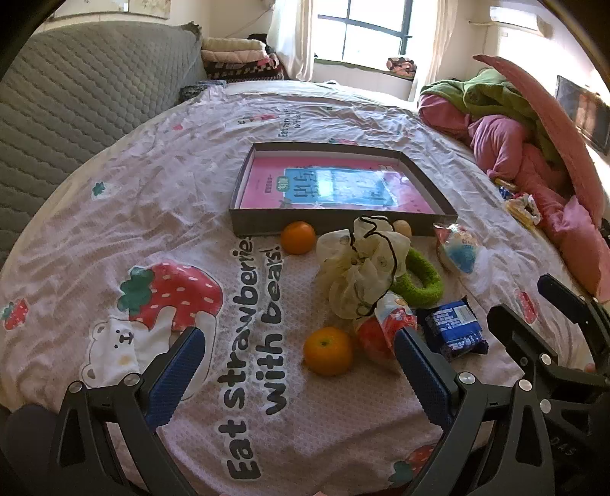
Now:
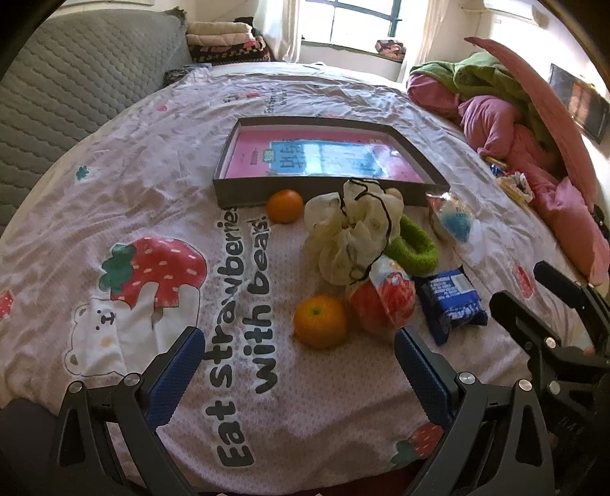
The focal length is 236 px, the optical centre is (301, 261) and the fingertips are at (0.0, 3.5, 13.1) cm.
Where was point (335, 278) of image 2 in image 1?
[343, 312]
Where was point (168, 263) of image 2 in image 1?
[186, 290]
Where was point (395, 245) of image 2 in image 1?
[401, 280]
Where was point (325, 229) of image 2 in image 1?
[335, 264]
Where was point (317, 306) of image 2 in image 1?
[325, 338]
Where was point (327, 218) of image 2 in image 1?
[337, 254]
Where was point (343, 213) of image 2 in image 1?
[353, 249]
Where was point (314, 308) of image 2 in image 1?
[323, 339]
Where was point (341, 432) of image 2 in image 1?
[343, 452]
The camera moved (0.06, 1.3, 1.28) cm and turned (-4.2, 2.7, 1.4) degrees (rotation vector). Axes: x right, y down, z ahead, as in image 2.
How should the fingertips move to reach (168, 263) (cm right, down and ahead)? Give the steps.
In image 1: (186, 290)
Lens distortion: too large to triangulate
Depth by eye ≈ 18.3 cm
Right of the camera ≈ -11.6 cm
Down from the camera ≈ 0.2 cm
From the fingertips = (right, down, depth) - fingertips = (-11.6, 0.2, 18.3) - (0.0, 3.5, 13.1) = (-11.6, -3.3, 5.2) cm
Between the fingers? no
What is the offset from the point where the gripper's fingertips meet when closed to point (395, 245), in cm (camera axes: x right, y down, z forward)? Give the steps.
In image 1: (401, 280)
Lens distortion: too large to triangulate
Depth by eye ≈ 17.9 cm
Right of the camera ≈ 7.6 cm
Down from the camera ≈ -1.3 cm
From the fingertips = (right, down, depth) - fingertips = (7.6, -1.3, 17.9) - (0.0, 3.5, 13.1) = (7.6, -4.8, 4.8) cm
Between the fingers? no
